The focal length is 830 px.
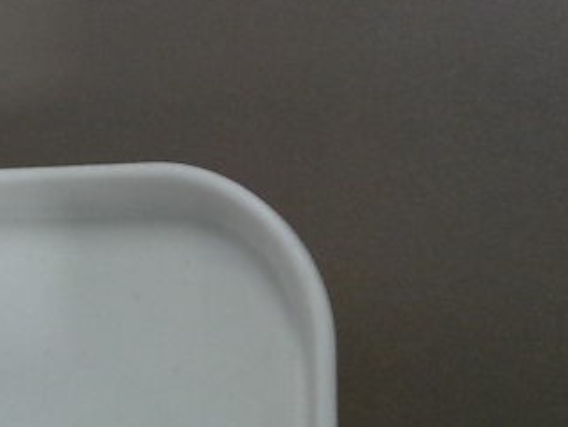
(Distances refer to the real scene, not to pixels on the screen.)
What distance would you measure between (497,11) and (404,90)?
29 millimetres

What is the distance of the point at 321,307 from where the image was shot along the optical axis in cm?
16.9

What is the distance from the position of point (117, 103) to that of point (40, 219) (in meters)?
0.049

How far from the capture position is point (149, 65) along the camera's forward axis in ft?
0.724

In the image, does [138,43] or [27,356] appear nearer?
[27,356]

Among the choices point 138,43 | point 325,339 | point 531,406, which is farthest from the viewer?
point 138,43

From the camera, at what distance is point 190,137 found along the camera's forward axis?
216 mm

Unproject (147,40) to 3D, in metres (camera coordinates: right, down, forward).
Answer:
(-0.037, -0.047, 0.221)

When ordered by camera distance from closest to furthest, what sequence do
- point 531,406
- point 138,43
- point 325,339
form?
1. point 325,339
2. point 531,406
3. point 138,43

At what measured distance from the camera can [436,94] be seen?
20.2 centimetres

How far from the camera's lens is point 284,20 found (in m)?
0.213

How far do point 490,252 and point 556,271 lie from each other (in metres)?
0.015

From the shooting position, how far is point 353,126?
206mm

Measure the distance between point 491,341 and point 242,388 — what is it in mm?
61

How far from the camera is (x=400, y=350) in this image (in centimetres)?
19.9

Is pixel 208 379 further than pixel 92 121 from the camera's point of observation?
No

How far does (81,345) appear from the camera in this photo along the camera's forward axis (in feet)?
0.594

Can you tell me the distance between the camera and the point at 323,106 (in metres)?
0.208

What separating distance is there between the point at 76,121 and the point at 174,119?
2.9 cm

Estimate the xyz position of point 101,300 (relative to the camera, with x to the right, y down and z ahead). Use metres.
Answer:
(-0.040, 0.019, 0.181)

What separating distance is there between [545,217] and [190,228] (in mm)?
82

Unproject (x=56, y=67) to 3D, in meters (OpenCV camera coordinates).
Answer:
(-0.063, -0.041, 0.227)
